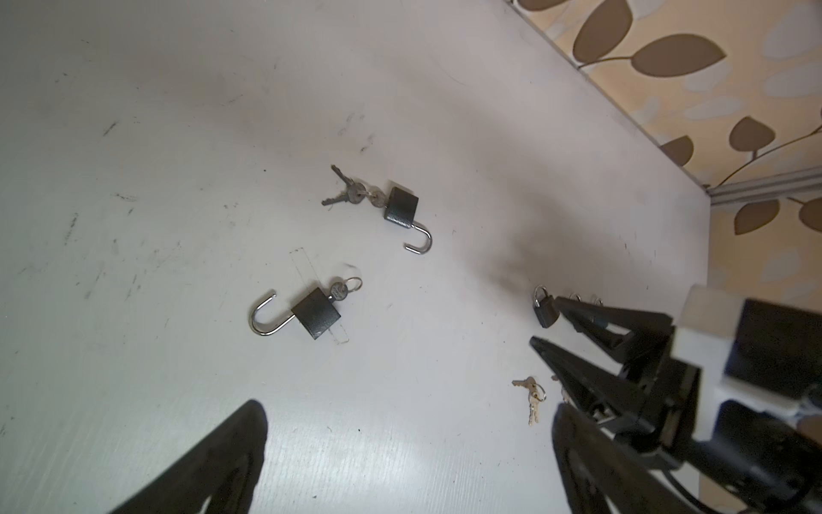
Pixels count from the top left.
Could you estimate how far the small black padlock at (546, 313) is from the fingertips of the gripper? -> Approx. 33.2 centimetres
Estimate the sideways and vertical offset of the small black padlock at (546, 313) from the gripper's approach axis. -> Right 18.1 centimetres, down 14.1 centimetres
